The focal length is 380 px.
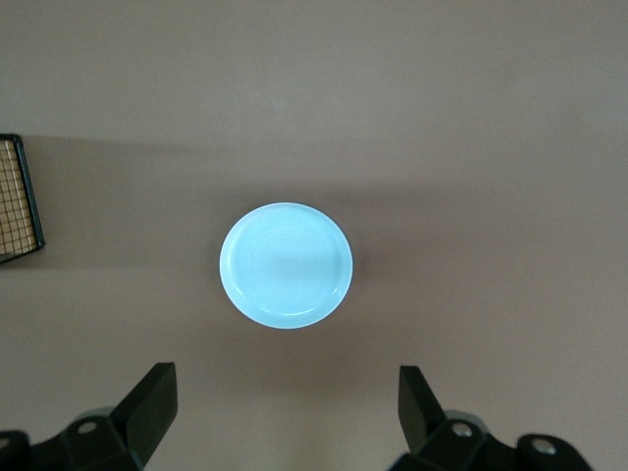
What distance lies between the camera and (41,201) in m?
0.520

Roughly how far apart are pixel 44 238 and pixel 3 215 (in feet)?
0.185

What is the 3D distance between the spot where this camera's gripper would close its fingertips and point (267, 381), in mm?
460

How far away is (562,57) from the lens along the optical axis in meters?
0.481

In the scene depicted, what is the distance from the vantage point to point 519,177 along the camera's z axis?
1.696 feet

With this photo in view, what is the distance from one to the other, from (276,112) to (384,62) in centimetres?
15.2

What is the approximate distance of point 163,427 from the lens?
0.137 meters

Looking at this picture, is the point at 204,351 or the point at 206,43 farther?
the point at 204,351

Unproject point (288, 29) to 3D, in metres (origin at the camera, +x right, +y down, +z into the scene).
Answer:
(-0.034, -0.259, 0.472)

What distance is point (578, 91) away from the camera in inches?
19.33

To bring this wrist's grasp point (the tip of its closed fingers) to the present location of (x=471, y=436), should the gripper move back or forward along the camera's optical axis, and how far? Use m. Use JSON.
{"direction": "back", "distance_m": 0.063}

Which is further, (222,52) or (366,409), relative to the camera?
(366,409)

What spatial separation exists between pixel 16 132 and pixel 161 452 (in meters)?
0.527

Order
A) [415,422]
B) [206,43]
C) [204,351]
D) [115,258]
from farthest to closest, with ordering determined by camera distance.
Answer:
[204,351] → [115,258] → [206,43] → [415,422]

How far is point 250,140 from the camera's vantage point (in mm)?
504

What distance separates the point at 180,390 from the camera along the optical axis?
1.940 feet

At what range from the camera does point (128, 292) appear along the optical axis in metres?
0.553

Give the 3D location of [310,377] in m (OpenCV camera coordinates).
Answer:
(-0.009, 0.218, 0.588)

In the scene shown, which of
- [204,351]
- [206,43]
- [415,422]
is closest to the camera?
[415,422]

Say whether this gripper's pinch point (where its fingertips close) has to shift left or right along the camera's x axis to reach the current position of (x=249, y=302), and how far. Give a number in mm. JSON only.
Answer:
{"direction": "left", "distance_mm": 86}

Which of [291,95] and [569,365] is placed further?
[569,365]

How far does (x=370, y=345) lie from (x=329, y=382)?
0.289 feet

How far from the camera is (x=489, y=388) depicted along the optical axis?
0.595 metres

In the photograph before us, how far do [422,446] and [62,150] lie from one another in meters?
0.572

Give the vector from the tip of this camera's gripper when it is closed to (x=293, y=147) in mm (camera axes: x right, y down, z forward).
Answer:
(-19, -179, 342)

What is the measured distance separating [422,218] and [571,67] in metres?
0.268

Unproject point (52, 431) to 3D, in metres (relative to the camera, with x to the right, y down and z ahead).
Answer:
(-0.425, 0.313, 0.606)
